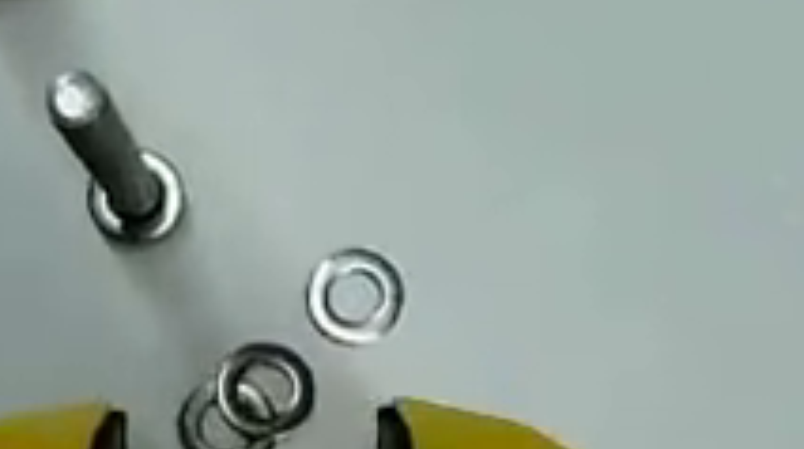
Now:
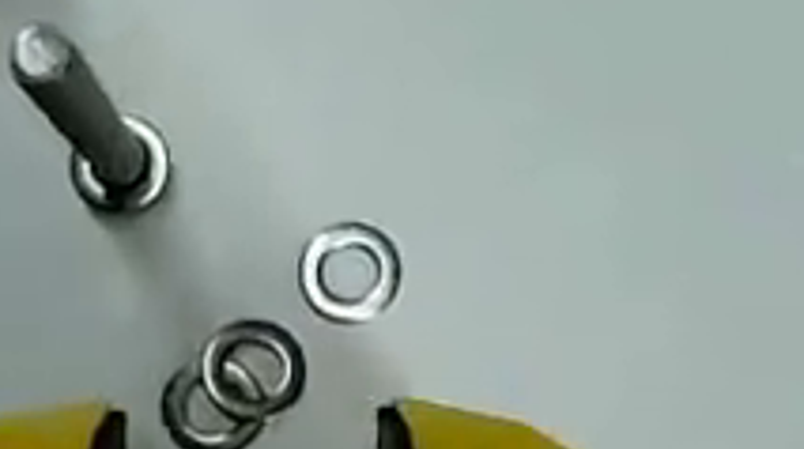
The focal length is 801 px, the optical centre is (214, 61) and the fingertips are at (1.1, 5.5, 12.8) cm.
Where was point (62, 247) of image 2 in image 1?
[75, 275]
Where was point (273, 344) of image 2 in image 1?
[283, 365]
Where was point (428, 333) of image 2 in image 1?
[432, 350]
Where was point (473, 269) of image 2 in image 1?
[472, 290]
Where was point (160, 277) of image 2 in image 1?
[173, 305]
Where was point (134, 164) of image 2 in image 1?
[148, 196]
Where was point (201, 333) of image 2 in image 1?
[214, 357]
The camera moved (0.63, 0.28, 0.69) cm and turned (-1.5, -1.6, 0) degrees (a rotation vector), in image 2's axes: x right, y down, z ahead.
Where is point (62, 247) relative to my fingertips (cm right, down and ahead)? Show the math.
Match in image 1: (75, 275)
Lens distortion: small
Without the rotation = (75, 275) rotated by (1.5, 1.6, 0) degrees = (99, 252)
Shift in x = 99 − 62 = 37 px
Pixels from centre = 99 − 214 = -115 px
Depth = (focal length × move right − pixels from centre × move ahead) ÷ shift = (801 × 0.63 − (-115) × 0.69) ÷ 37 = (504.63 − (-79.35)) ÷ 37 = 583.98 ÷ 37 = 15.8 cm
Right of the camera ≈ -3.1 cm
Down from the camera ≈ 3.8 cm
From the fingertips = (right, down, depth) − fingertips = (-3.1, 3.8, 15.8) − (1.1, 5.5, 12.8) = (-4.2, -1.7, 3.0) cm
Between the fingers? no
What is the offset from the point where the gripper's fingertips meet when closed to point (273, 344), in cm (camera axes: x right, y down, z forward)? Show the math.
Match in image 1: (283, 365)
Lens distortion: significant, but it mostly cancels in the depth
Without the rotation = (283, 365) rotated by (1.5, 1.6, 0) degrees = (305, 342)
Shift in x = 305 − 273 = 32 px
Pixels from centre = 305 − 214 = 91 px
Depth = (focal length × move right − pixels from centre × move ahead) ÷ shift = (801 × 0.63 − 91 × 0.69) ÷ 32 = (504.63 − 62.79) ÷ 32 = 441.84 ÷ 32 = 13.8 cm
Right of the camera ≈ 1.1 cm
Down from the camera ≈ 5.1 cm
From the fingertips = (right, down, depth) − fingertips = (1.1, 5.1, 13.8) − (1.1, 5.5, 12.8) = (0.0, -0.4, 1.0) cm
Between the fingers? maybe
